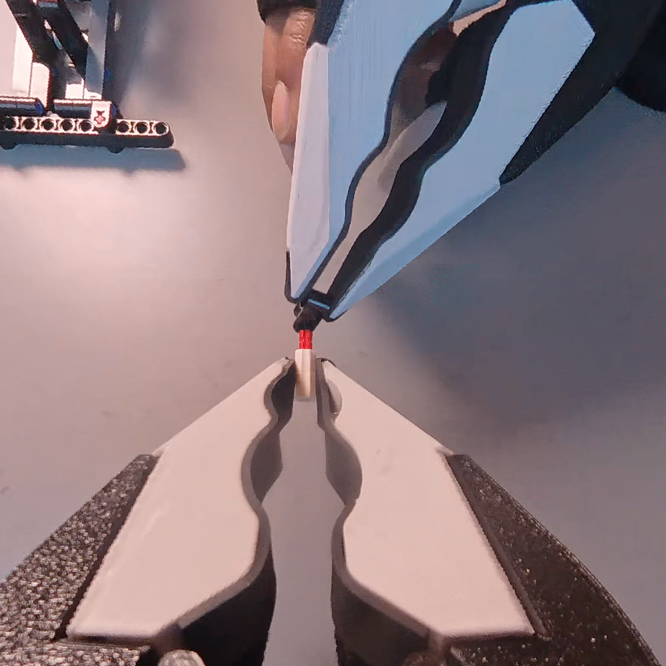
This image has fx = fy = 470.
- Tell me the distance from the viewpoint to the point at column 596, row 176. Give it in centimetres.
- It's about 23.3 centimetres away.
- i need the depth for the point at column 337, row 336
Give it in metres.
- Around 0.196 metres.
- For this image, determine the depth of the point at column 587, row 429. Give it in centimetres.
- The depth is 18.5 centimetres.
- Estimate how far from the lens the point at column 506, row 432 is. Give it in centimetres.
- It's roughly 18.3 centimetres from the lens.
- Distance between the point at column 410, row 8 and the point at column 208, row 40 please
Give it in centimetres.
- roughly 15.8 centimetres
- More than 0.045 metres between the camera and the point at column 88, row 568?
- Yes.
